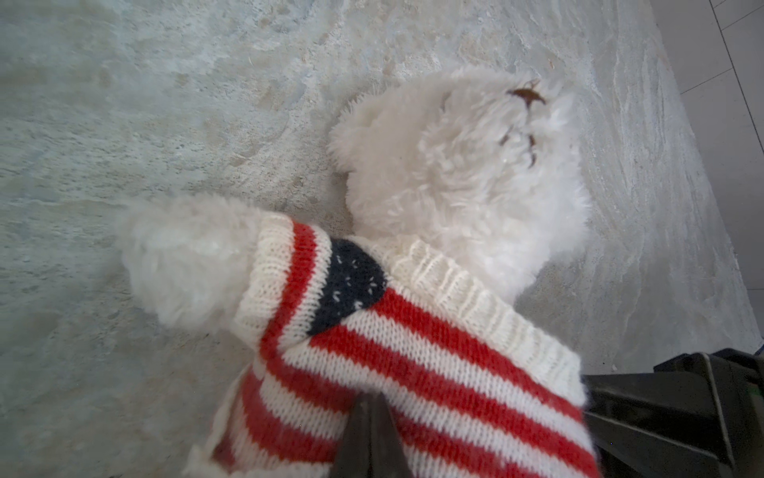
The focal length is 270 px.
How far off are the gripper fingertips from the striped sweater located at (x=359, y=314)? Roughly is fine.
0.03 metres
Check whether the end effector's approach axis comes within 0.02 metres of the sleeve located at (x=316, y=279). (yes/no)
No
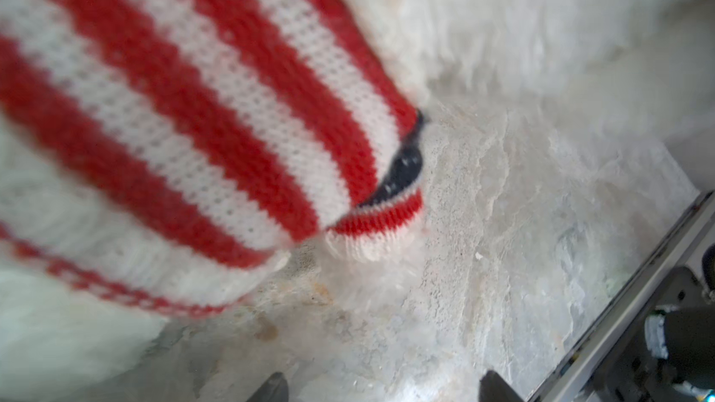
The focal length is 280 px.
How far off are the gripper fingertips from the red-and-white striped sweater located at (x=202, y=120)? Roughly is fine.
0.09 metres
